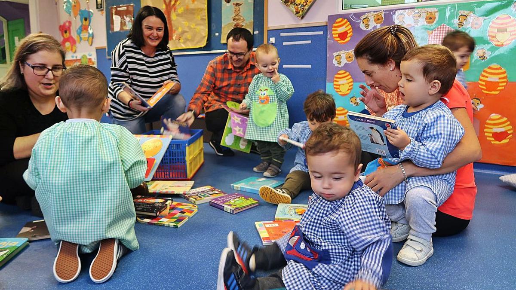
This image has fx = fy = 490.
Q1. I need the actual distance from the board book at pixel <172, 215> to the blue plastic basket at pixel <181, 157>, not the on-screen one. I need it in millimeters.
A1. 495mm.

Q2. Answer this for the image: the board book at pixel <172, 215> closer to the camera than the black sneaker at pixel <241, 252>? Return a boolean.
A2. False

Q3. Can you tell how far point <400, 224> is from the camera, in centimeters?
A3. 160.7cm.

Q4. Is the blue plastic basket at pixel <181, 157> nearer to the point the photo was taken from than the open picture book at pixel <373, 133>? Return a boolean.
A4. False

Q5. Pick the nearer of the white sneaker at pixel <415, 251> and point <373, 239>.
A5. Point <373, 239>.

